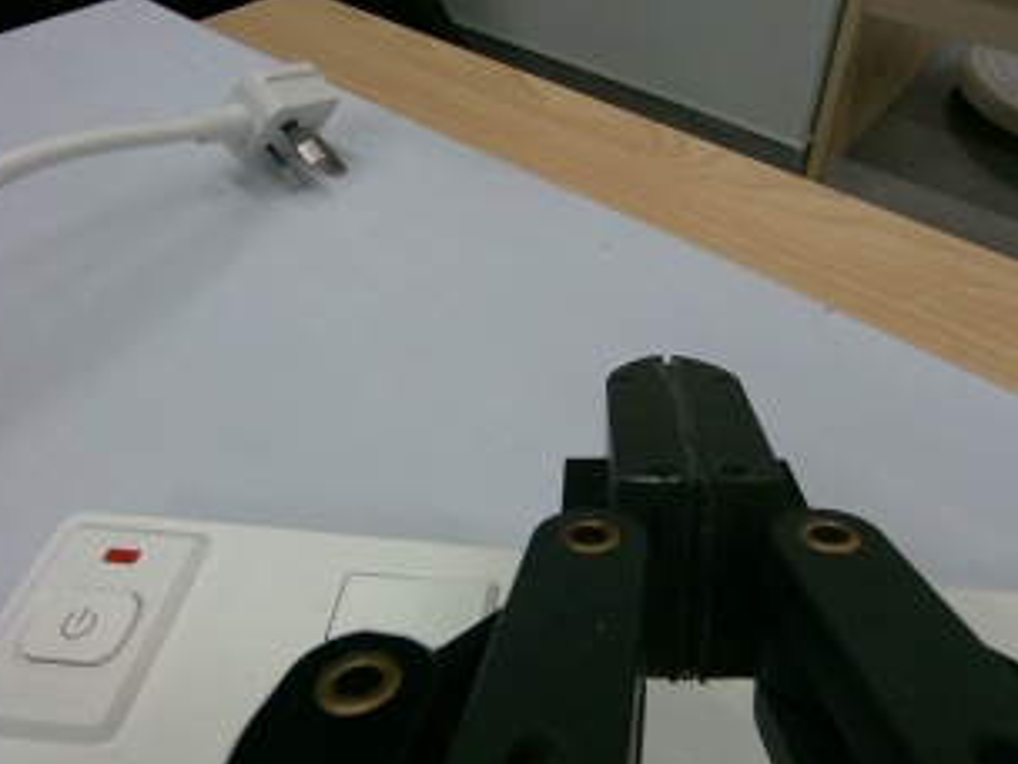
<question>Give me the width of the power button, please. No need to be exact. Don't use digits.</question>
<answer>nineteen millimetres</answer>
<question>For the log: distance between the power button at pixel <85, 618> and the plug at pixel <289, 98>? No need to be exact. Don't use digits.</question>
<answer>one hundred eighty-six millimetres</answer>
